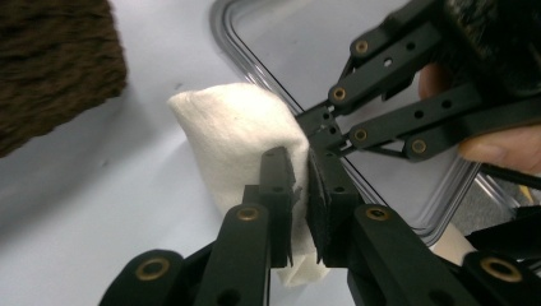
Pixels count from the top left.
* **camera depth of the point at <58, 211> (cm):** 11.5
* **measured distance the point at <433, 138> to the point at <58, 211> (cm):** 15.5
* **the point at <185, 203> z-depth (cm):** 13.3
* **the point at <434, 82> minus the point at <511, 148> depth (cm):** 2.9
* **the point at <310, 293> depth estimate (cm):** 14.0
